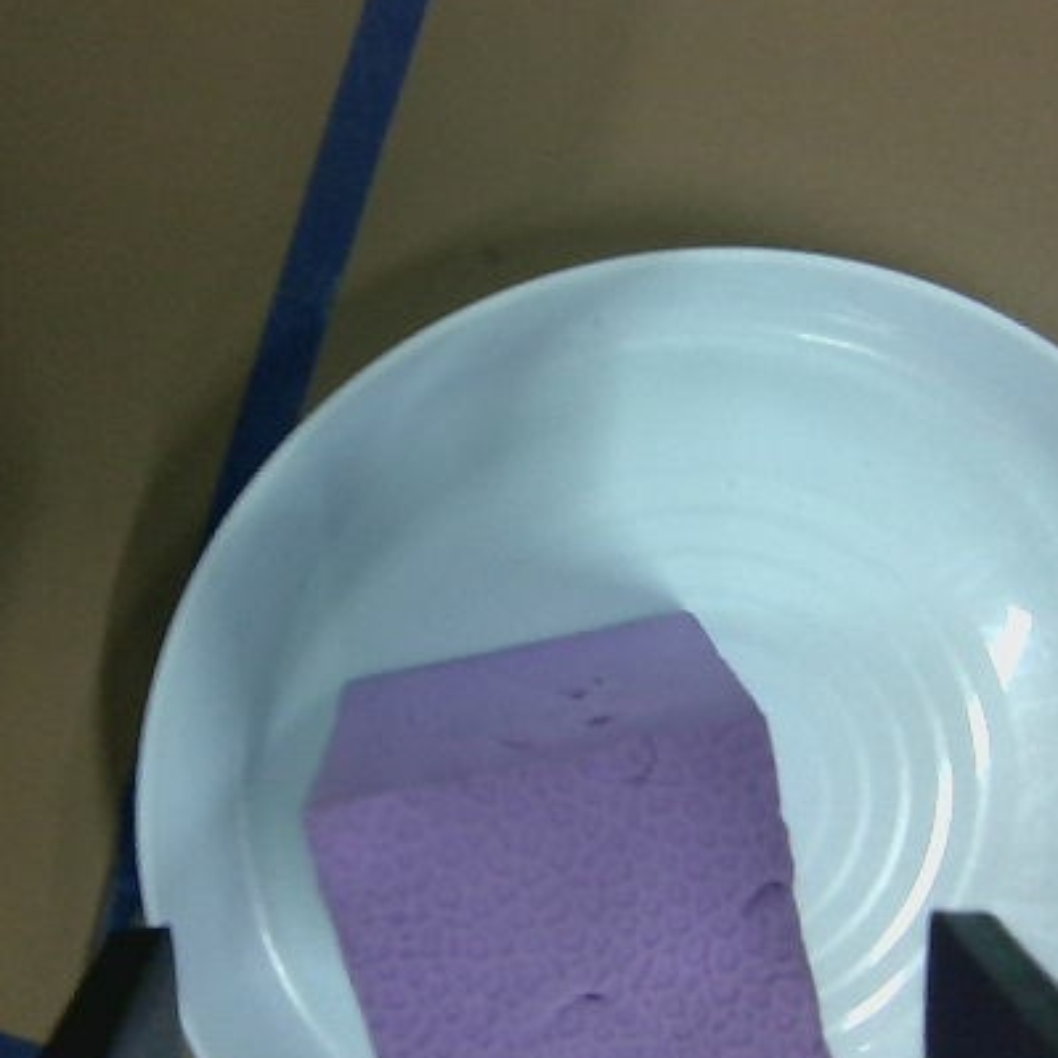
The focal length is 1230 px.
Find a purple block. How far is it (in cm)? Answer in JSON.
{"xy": [566, 905], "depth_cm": 16.1}
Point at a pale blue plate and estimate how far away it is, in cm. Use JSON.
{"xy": [894, 531], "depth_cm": 21.2}
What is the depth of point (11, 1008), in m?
0.238
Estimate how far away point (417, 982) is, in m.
0.162
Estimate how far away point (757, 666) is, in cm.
21.7
